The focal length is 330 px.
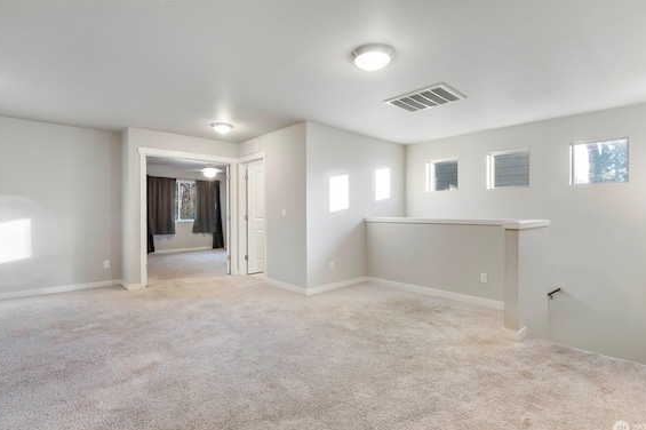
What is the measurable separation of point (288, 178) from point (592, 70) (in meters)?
3.77

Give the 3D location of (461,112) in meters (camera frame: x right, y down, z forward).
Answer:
(1.86, -1.38, 4.37)

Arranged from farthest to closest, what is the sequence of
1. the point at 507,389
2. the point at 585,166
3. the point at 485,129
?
the point at 485,129
the point at 585,166
the point at 507,389

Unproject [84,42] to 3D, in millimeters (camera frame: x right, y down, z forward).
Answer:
(-1825, -1318, 2547)

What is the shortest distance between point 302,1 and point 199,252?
365 inches

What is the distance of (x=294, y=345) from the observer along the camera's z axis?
9.64 ft

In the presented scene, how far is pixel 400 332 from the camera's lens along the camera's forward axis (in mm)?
3223

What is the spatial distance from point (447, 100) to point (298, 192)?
7.63 feet

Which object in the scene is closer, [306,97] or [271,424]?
[271,424]

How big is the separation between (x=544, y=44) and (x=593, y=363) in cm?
248

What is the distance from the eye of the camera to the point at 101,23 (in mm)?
2289

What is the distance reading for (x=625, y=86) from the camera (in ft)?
11.1

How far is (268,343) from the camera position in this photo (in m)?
3.00

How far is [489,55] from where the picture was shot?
8.96ft

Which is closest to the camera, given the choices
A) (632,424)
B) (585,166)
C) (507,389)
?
(632,424)

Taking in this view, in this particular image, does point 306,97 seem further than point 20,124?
No

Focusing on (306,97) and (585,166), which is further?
(585,166)

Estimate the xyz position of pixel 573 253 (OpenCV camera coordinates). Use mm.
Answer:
(3457, 527, 4491)

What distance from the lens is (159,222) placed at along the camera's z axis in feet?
32.5

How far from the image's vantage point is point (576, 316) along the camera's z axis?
4449 mm

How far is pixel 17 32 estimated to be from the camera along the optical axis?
7.90ft

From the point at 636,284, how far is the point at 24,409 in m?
5.97

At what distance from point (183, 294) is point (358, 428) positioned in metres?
3.76
